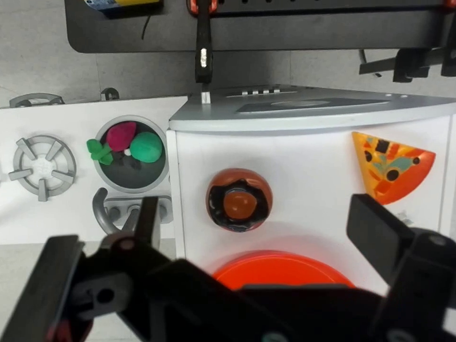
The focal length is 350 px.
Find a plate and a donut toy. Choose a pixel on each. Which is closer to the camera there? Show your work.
Plate: at (283, 273), depth: about 34.0 cm
Donut toy: at (239, 200), depth: about 30.8 cm
Comparison: 30.8 < 34.0
Closer to the camera: donut toy
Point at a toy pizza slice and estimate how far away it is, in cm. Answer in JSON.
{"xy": [394, 166], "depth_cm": 29.9}
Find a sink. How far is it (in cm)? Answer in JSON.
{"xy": [134, 178], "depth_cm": 75.8}
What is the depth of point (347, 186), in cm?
32.1
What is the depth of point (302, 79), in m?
1.089
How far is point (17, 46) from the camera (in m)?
1.123
